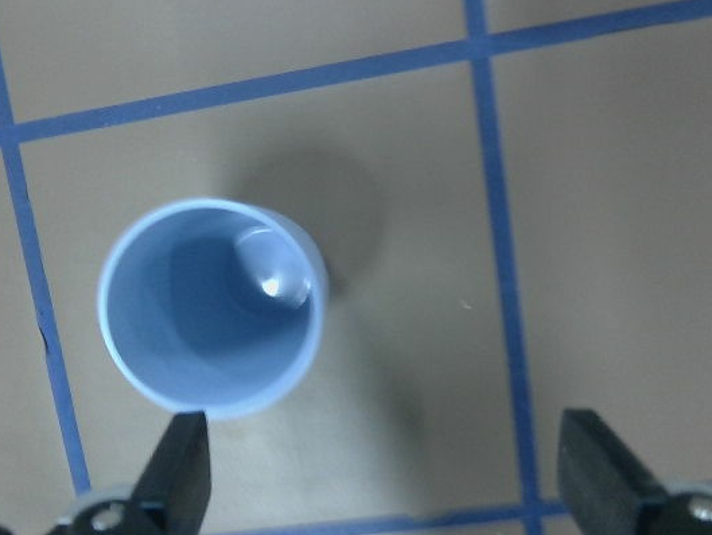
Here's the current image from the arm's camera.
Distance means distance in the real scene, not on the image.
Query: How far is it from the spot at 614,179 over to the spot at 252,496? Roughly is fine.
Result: In the real scene, the spot at 614,179 and the spot at 252,496 are separated by 244 mm, point to point.
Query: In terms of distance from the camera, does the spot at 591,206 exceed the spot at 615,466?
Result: Yes.
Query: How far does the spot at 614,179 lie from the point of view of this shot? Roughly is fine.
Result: The distance from the camera to the spot at 614,179 is 301 mm.
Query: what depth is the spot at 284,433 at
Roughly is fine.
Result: The spot at 284,433 has a depth from the camera of 328 mm.
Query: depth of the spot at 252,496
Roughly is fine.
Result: The estimated depth of the spot at 252,496 from the camera is 334 mm.
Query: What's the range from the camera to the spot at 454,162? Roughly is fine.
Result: The distance from the camera to the spot at 454,162 is 304 mm.
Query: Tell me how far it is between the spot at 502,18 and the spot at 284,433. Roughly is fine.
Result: Taking depth into account, the spot at 502,18 and the spot at 284,433 are 230 mm apart.
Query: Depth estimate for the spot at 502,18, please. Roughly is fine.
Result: Seen from the camera, the spot at 502,18 lies at a depth of 294 mm.
